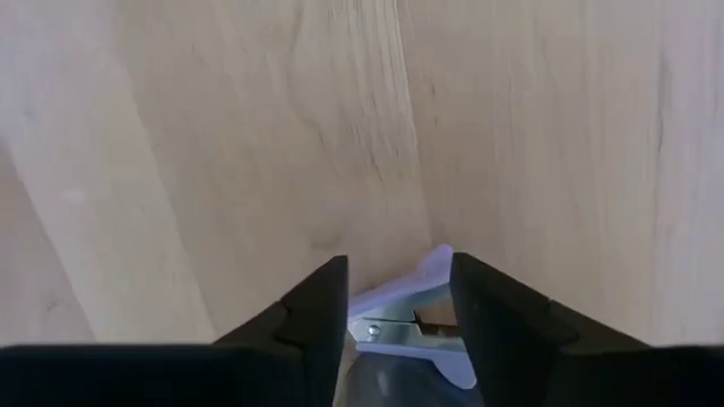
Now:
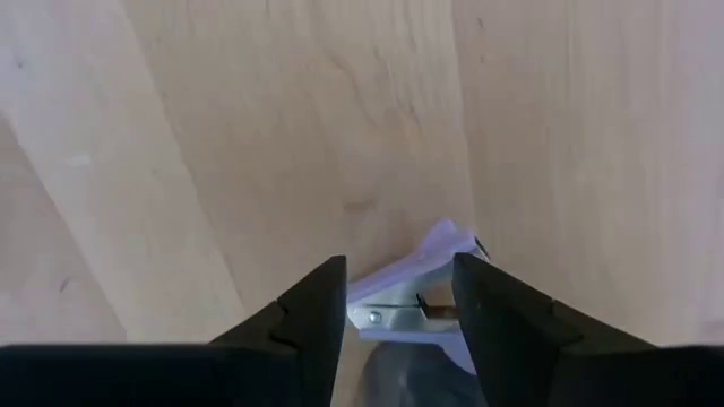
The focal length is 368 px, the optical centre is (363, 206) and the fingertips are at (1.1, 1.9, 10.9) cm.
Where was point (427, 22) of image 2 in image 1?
[386, 88]
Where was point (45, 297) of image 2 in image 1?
[32, 317]
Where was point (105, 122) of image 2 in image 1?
[99, 164]
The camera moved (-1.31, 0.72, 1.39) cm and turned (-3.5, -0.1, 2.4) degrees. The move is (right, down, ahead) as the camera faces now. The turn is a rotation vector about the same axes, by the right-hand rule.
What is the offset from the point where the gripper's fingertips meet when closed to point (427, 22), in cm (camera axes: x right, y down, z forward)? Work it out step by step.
In image 1: (386, 88)
Lens distortion: small
Corrected for the turn = (386, 88) rotated by (3.5, 0.1, -2.4) degrees = (382, 62)
Parallax in x = 382 − 427 = -45 px
Pixels from centre = 382 − 363 = 19 px
Depth = (focal length × move right − pixels from centre × move ahead) ÷ parallax = (368 × (-1.31) − 19 × 1.39) ÷ (-45) = (-482.08 − 26.41) ÷ (-45) = -508.49 ÷ (-45) = 11.3 cm
Right of the camera = (x − centre x) × depth ÷ focal length = (427 − 363) × 11.3 ÷ 368 = 2.0 cm
Down from the camera = (y − centre y) × depth ÷ focal length = (22 − 206) × 11.3 ÷ 368 = -5.7 cm
Offset = (right, down, depth) − fingertips = (2.0, -5.7, 11.3) − (1.1, 1.9, 10.9) = (0.9, -7.6, 0.4) cm
Between the fingers? no
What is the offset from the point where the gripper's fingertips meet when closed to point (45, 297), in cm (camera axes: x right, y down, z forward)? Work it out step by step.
In image 1: (32, 317)
Lens distortion: small
Corrected for the turn = (32, 317) rotated by (3.5, 0.1, -2.4) degrees = (43, 306)
Parallax in y = 306 − 297 = 9 px, too small to triangulate
Estimated depth ≈ 13.4 cm
Right of the camera = (x − centre x) × depth ÷ focal length = (45 − 363) × 13.4 ÷ 368 = -11.6 cm
Down from the camera = (y − centre y) × depth ÷ focal length = (297 − 206) × 13.4 ÷ 368 = 3.3 cm
Offset = (right, down, depth) − fingertips = (-11.6, 3.3, 13.4) − (1.1, 1.9, 10.9) = (-12.7, 1.4, 2.5) cm
Between the fingers? no
